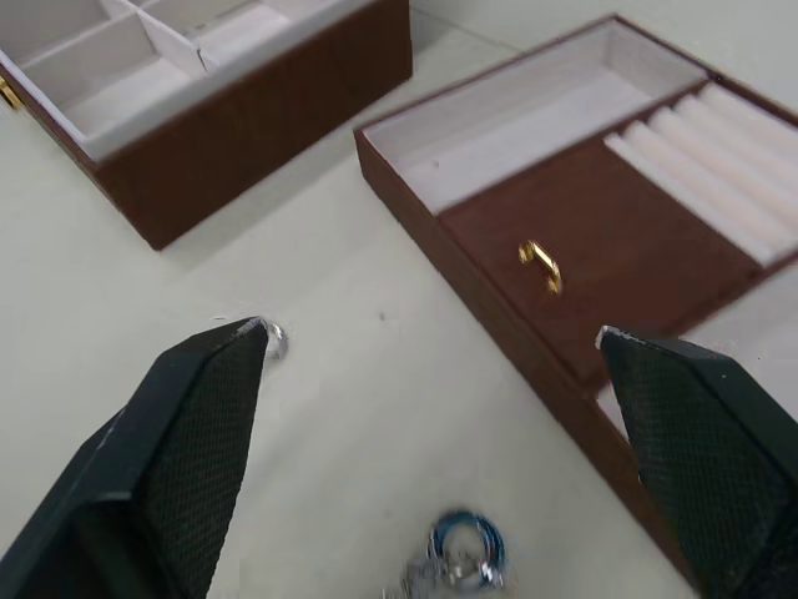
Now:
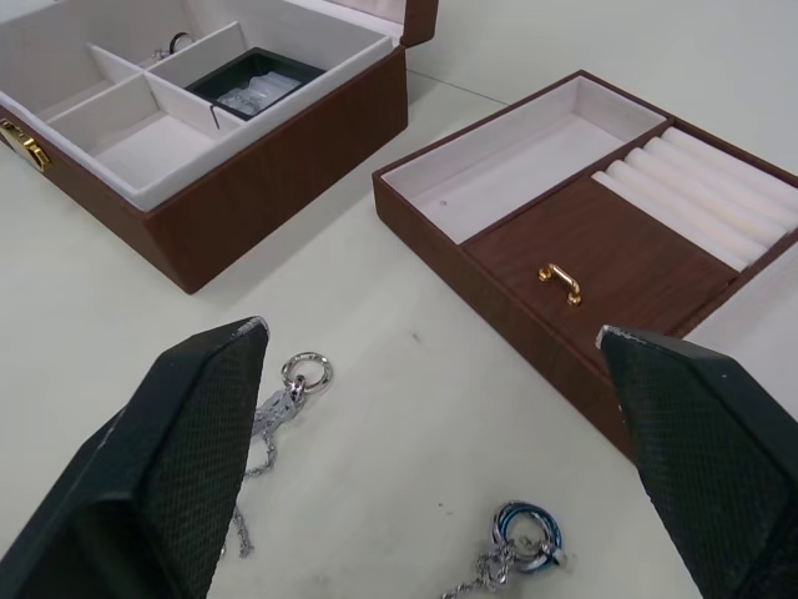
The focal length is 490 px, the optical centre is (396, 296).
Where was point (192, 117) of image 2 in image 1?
[182, 61]
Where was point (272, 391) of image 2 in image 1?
hidden
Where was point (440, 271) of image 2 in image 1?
[419, 242]
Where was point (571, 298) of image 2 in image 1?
[551, 285]
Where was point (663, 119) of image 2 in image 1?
[702, 74]
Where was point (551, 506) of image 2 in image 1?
[500, 517]
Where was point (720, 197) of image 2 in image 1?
[758, 173]
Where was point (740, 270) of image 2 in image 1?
[762, 261]
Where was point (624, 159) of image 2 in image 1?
[646, 120]
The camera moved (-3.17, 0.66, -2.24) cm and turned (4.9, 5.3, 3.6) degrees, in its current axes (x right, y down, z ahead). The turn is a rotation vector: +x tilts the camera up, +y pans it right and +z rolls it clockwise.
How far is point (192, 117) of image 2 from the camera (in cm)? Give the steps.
In image 1: (182, 61)
Lens distortion: small
With the camera's turn undone = (182, 61) rotated by (-4.9, -5.3, -3.6) degrees = (121, 116)
Disparity in x = 121 − 192 = -71 px
Pixels from centre = 121 − 396 = -275 px
Depth = (focal length × move right − pixels from centre × move ahead) ÷ disparity = (490 × (-3.17) − (-275) × (-2.24)) ÷ (-71) = (-1553.3 − 616) ÷ (-71) = -2169.3 ÷ (-71) = 30.6 cm
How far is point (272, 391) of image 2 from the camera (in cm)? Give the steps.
In image 1: hidden, so can't triangulate
Depth ≈ 20.7 cm
